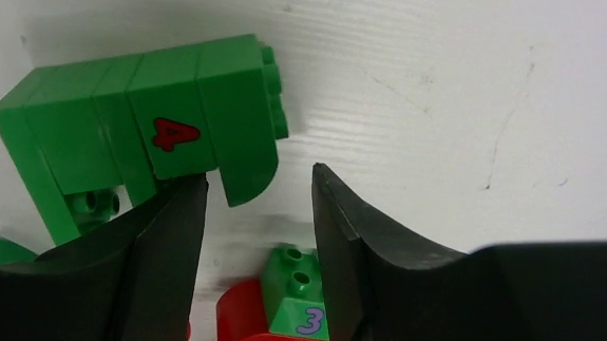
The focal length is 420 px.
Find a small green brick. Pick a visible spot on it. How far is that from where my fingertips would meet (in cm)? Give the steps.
Where the fingertips would meet: at (258, 174), depth ≈ 14.9 cm
Small green brick: at (290, 275), depth ≈ 17.3 cm
Ahead = object depth - fingertip depth = 17.3 - 14.9 = 2.4 cm
Right of the fingertips ≈ 1.2 cm
Down from the fingertips ≈ 4.5 cm
Distance = sqrt(ahead^2 + right^2 + down^2) = sqrt(2.4^2 + 1.2^2 + 4.5^2) = 5.2 cm
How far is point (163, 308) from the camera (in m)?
0.094
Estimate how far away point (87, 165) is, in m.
0.126
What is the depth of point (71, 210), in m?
0.134
